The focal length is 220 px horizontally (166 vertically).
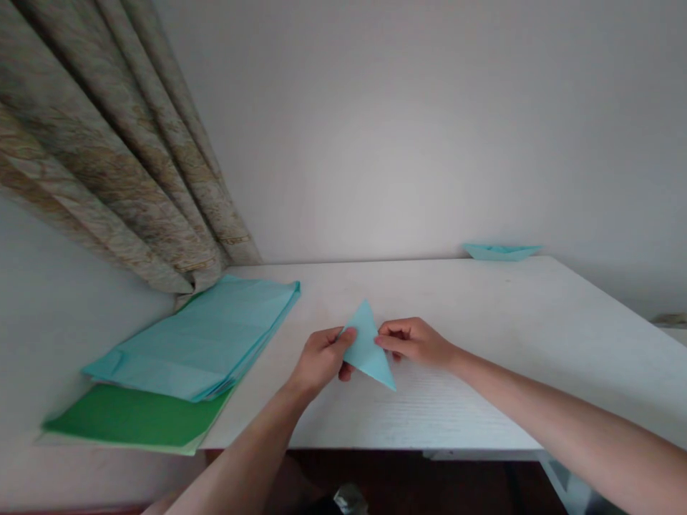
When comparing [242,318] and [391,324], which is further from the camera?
[242,318]

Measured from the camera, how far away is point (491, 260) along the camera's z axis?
1.870ft

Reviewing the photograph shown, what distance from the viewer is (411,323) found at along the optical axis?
0.31 metres

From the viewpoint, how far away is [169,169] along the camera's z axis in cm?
34.9

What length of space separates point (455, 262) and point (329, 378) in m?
0.48

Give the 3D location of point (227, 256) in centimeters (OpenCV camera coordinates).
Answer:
(-31.0, -0.3, 63.9)

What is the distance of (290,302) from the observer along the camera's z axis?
490 mm

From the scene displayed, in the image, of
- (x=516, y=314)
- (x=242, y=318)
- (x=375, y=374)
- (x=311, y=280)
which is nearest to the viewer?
(x=375, y=374)

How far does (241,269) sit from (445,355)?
1.869 feet

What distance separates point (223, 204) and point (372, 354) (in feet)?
1.55

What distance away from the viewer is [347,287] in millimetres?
525

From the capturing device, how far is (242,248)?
604 millimetres

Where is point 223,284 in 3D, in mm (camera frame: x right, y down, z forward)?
(-284, 83, 571)

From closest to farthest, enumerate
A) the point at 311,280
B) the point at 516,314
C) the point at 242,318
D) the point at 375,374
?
1. the point at 375,374
2. the point at 516,314
3. the point at 242,318
4. the point at 311,280

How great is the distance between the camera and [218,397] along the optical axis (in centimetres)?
33.4

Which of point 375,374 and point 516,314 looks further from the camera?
point 516,314

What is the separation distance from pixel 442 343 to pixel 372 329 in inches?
3.76

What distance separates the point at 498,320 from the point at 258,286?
1.661ft

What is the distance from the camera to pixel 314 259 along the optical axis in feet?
2.11

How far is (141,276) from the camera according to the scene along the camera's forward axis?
15.83 inches

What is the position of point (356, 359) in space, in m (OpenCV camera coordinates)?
(0.019, 0.178, 0.301)

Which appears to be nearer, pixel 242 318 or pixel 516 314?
pixel 516 314

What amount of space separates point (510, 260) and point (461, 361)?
1.484 feet
